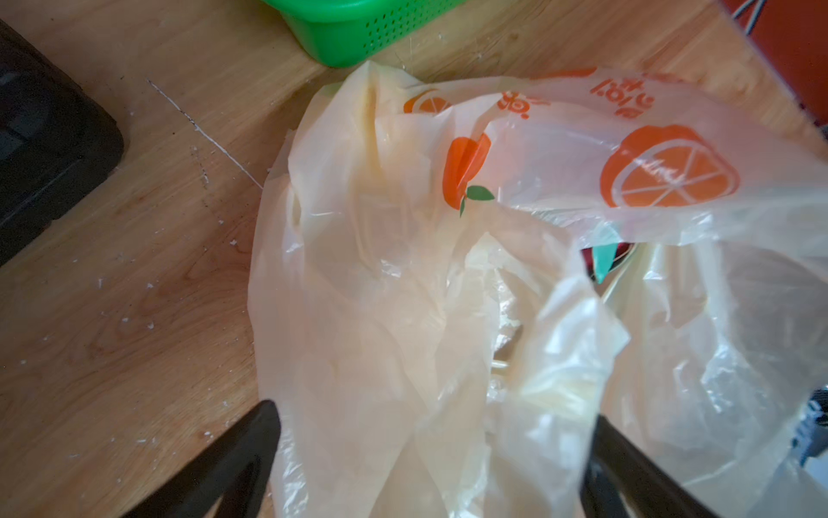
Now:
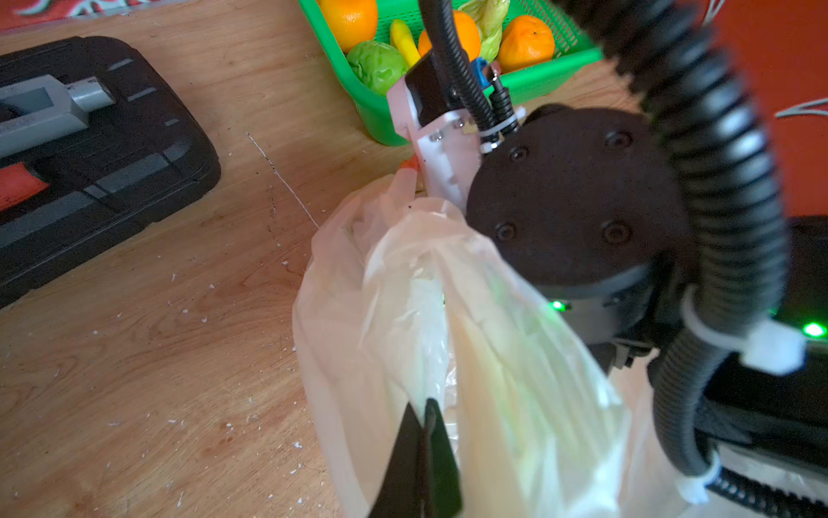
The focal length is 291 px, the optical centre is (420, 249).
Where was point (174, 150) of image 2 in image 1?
[25, 121]
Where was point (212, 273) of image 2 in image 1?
[147, 270]
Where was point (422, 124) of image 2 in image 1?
moved
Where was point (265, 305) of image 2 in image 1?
[220, 297]
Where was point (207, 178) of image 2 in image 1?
[99, 151]
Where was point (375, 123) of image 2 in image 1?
[312, 39]
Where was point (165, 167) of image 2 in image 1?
[21, 146]
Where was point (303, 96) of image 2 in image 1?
[212, 15]
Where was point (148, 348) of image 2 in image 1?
[92, 368]
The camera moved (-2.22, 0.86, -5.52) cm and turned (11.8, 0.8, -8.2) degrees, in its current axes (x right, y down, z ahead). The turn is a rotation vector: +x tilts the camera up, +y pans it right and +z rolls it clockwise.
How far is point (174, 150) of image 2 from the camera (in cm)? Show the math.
Match in image 1: (25, 121)
Lens distortion: small, but non-square pixels can throw off triangulation
Estimated depth ≈ 23.2 cm
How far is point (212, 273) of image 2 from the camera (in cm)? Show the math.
Match in image 1: (147, 270)
Lens distortion: small
Without the rotation = (147, 270) rotated by (-11.8, -0.8, 8.2) degrees = (128, 291)
Disparity in x = 128 − 212 = -84 px
Pixels from centre = 128 − 420 = -292 px
Depth = (focal length × move right − pixels from centre × move ahead) ÷ disparity = (291 × (-2.22) − (-292) × (-5.52)) ÷ (-84) = (-646.02 − 1611.84) ÷ (-84) = -2257.86 ÷ (-84) = 26.9 cm
